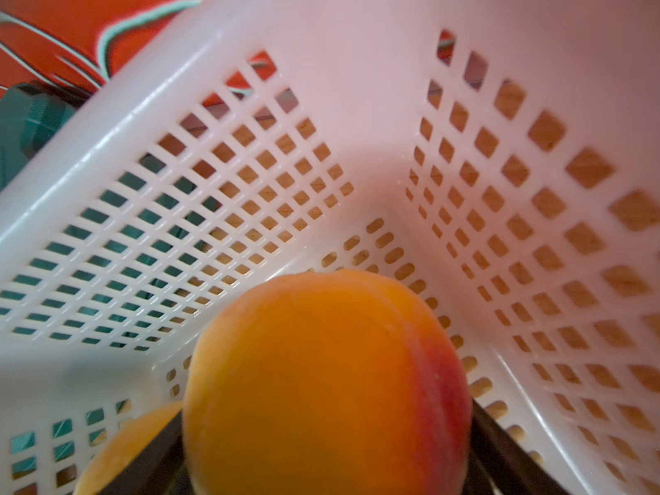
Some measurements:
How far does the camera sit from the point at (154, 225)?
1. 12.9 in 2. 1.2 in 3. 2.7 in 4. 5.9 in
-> 4. 5.9 in
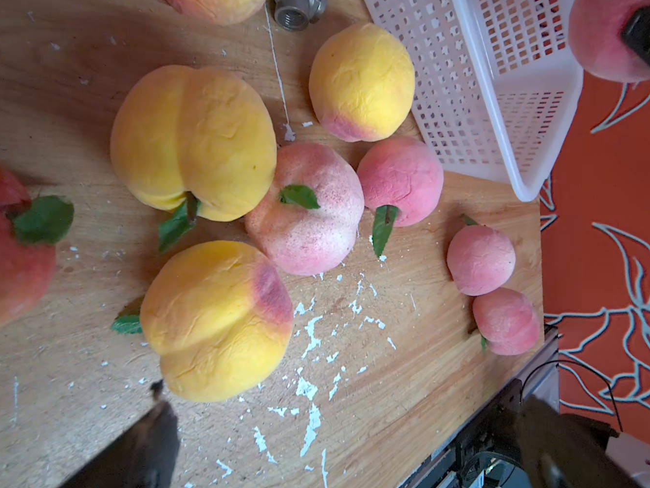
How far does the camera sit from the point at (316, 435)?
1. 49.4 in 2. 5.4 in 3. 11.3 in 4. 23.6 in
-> 3. 11.3 in
